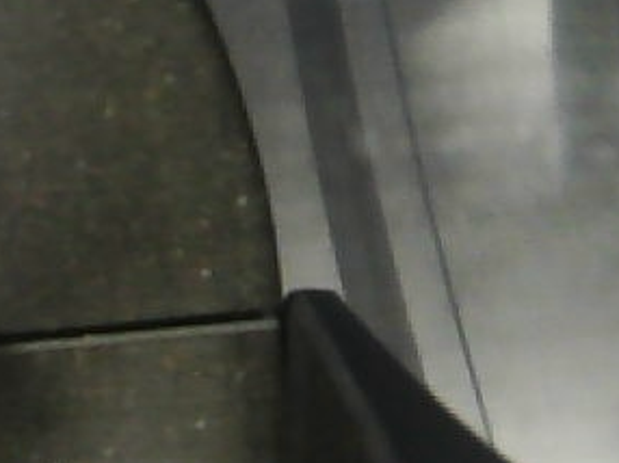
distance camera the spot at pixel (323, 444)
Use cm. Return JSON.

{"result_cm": 10.3}

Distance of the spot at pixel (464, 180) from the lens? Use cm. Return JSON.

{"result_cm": 22.7}

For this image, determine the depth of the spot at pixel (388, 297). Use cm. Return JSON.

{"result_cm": 22.4}

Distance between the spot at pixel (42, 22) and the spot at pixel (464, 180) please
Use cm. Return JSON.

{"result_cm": 13.1}

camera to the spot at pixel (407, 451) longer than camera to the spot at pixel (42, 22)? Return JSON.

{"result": false}

